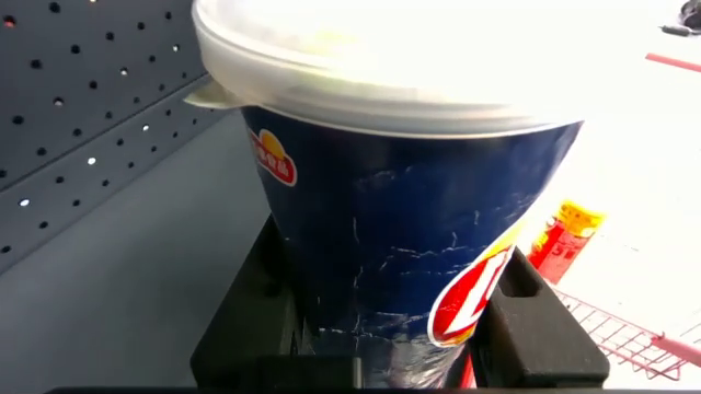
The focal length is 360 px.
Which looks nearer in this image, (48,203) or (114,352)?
(114,352)

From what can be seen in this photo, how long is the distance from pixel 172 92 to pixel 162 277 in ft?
0.560

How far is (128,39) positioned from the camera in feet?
0.860

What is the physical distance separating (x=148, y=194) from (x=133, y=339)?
0.128m

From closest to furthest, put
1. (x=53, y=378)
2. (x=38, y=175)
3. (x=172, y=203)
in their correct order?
(x=53, y=378)
(x=38, y=175)
(x=172, y=203)

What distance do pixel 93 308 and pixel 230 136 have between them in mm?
200

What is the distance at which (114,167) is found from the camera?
0.934 feet

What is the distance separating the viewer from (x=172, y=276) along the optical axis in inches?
9.69

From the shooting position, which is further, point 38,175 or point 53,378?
point 38,175

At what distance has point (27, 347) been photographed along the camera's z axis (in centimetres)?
20.9

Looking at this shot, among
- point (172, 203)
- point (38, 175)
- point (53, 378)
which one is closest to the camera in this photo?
point (53, 378)

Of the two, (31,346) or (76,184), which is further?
(76,184)

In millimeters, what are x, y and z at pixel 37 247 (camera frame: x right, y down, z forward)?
(-224, 29, 254)

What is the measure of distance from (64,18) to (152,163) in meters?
0.127

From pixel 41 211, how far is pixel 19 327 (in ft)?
0.255

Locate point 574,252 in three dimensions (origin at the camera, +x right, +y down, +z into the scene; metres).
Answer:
(0.325, 0.066, 0.516)

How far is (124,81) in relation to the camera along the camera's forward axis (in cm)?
26.9

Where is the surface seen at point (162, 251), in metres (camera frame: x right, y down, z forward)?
(-0.137, 0.033, 0.260)

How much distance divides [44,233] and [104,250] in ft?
0.142

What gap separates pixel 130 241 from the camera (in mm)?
264

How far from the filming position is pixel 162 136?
0.321 meters

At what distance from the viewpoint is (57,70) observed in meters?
0.225

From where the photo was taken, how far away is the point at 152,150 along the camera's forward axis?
319 millimetres
